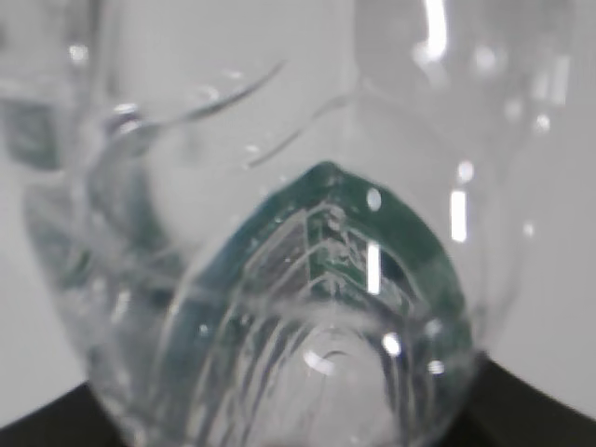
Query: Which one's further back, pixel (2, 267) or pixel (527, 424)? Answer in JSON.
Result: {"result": "pixel (2, 267)"}
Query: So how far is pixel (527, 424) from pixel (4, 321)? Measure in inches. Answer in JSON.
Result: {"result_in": 13.1}
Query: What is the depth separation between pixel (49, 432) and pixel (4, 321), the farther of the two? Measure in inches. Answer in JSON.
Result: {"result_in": 9.5}
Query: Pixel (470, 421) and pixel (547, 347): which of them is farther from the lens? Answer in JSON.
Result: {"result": "pixel (547, 347)"}
